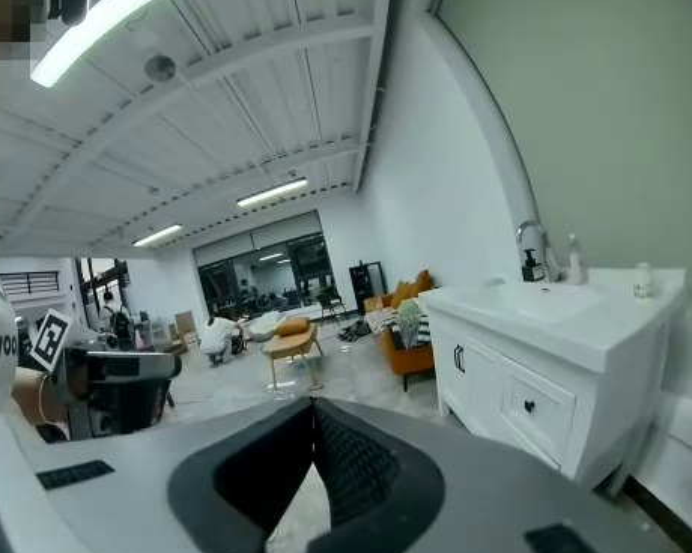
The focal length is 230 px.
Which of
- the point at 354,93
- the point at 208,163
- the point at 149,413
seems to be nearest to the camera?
the point at 149,413

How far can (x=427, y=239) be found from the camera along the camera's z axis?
217.8 cm

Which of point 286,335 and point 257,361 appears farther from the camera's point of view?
point 257,361

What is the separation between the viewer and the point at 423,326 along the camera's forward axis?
1.58 m

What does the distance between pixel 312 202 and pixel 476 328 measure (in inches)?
172.99

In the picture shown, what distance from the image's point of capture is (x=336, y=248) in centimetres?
463.7

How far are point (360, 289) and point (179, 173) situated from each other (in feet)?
12.24

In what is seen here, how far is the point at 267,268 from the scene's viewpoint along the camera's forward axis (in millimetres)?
4608

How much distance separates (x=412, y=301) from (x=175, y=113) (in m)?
2.79

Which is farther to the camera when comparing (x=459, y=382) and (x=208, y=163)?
(x=208, y=163)

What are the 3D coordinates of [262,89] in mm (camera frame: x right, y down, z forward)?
(-746, -1813, 1753)

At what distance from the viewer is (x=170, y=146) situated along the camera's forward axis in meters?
1.94

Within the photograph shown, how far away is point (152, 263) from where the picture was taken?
4.33 metres

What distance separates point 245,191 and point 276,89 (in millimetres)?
2179

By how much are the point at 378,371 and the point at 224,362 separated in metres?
2.50

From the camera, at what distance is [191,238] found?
4.41 metres

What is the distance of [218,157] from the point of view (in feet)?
8.41

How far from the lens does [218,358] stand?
316.5 cm

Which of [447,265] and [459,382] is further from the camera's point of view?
[447,265]

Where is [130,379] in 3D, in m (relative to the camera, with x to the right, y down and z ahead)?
(-0.231, 0.111, 0.168)

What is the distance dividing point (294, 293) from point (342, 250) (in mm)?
1353

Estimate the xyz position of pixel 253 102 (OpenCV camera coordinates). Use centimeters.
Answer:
(-88.8, -178.5, 188.9)

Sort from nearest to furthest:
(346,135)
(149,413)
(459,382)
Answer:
(149,413) < (459,382) < (346,135)
